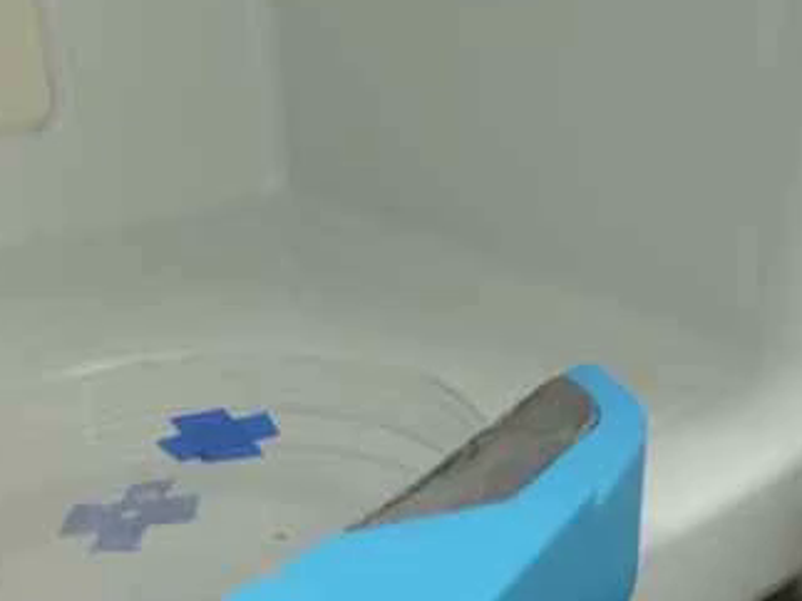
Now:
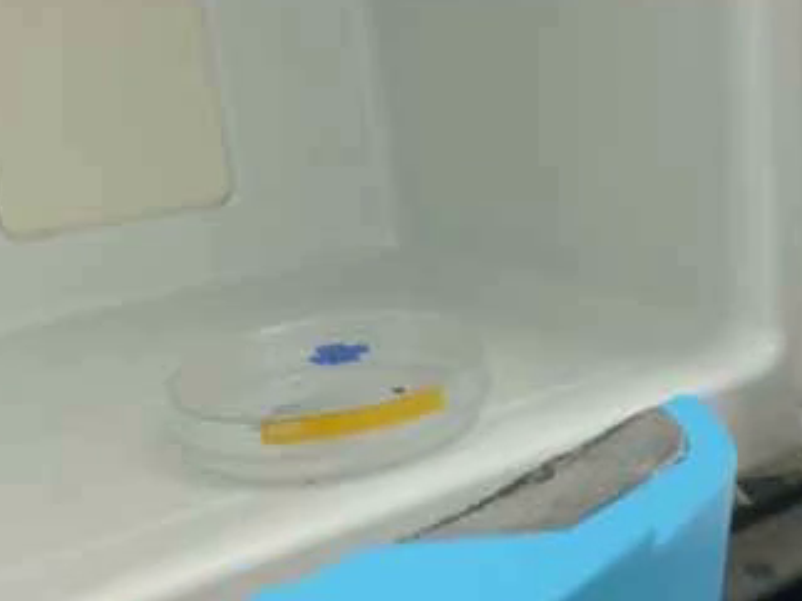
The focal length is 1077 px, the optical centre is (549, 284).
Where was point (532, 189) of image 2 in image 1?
[487, 146]
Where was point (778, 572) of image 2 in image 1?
out of view
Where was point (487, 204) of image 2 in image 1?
[417, 157]
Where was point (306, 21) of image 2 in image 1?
out of view
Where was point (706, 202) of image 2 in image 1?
[770, 201]
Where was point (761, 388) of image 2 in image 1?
out of view
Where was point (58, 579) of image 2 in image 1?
out of view
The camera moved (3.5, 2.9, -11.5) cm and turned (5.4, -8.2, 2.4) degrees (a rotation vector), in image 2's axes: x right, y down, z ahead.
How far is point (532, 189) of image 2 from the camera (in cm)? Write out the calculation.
In image 1: (487, 146)
Lens distortion: small
With the camera's turn undone = (487, 146) rotated by (-5.4, 8.2, -2.4) degrees = (638, 248)
Disparity in x = 638 − 532 = 106 px
Pixels from centre = 638 − 549 = 89 px
Depth = (focal length × move right − pixels from centre × move ahead) / disparity = (1077 × 3.5 − 89 × (-11.5)) / 106 = (3769.5 − (-1023.5)) / 106 = 4793 / 106 = 45.2 cm
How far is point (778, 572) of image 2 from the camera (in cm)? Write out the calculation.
In image 1: out of view, so can't triangulate
Estimated depth ≈ 32.3 cm
